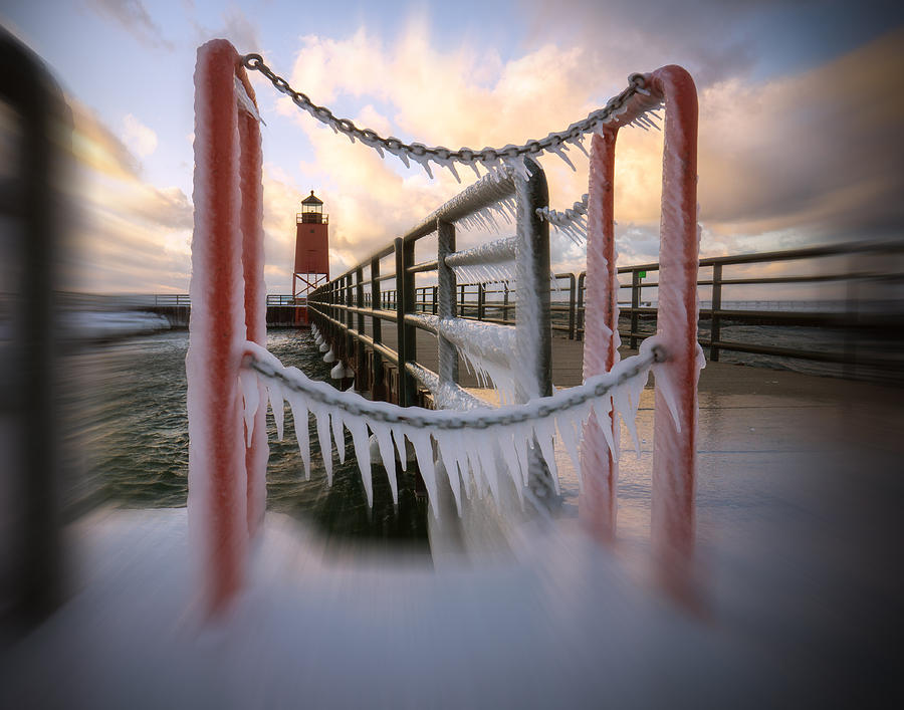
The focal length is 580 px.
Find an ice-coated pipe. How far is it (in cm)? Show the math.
Location: (218, 336)
Endpoints: (218, 39), (218, 610)
Span in pixels = 610 - 39 = 571 px
Actual span: about 100.0 cm
Distance from the camera = focal length * actual span / span in pixels = 580 * 100.0 / 571 = 101.6 cm
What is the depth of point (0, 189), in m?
0.986
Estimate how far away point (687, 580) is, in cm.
113.0
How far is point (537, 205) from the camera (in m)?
1.338
